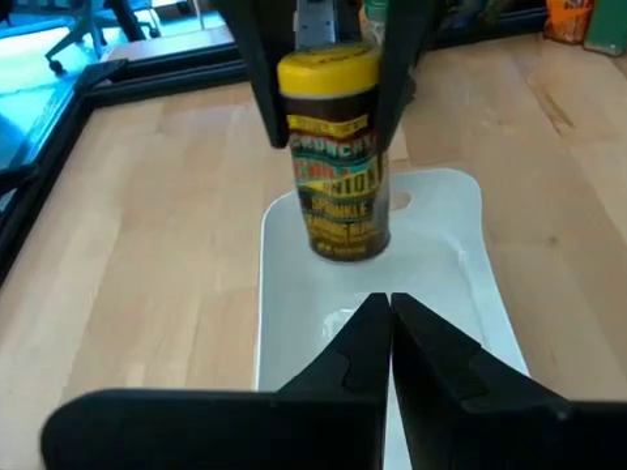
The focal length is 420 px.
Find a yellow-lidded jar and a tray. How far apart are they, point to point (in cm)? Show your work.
Yellow-lidded jar: pixel (328, 73), depth: about 16.8 cm
Tray: pixel (433, 265), depth: about 32.0 cm
Gap across the image: about 11.5 cm
Depth gap = 32.0 - 16.8 = 15.2 cm
Total distance = sqrt(gap across the image^2 + depth gap^2) = sqrt(11.5^2 + 15.2^2) = 19.1 cm
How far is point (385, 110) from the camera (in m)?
0.179
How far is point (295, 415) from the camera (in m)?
0.035
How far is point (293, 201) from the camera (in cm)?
28.2
